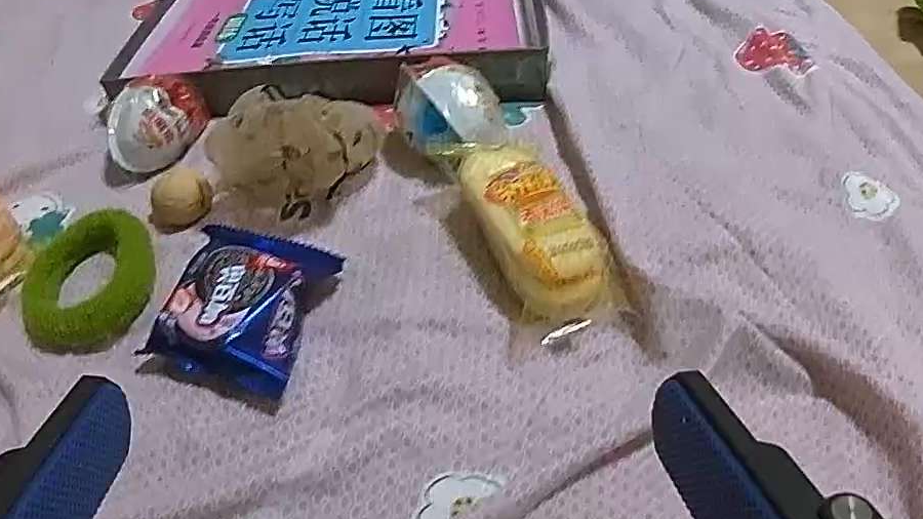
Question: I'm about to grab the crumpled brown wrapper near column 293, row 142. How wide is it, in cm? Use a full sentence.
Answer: Width-wise, the crumpled brown wrapper near column 293, row 142 comes in at 8 centimetres.

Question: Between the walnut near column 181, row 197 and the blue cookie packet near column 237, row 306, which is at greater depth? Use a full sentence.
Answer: When the walnut near column 181, row 197 and the blue cookie packet near column 237, row 306 are compared by camera distance, the farther is the walnut.

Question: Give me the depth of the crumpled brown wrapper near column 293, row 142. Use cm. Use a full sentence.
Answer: From the lens, the crumpled brown wrapper near column 293, row 142 is about 29 centimetres away.

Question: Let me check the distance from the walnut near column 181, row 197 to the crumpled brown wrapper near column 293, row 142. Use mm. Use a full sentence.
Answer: As the crow flies, the walnut near column 181, row 197 to the crumpled brown wrapper near column 293, row 142 is 73 millimetres.

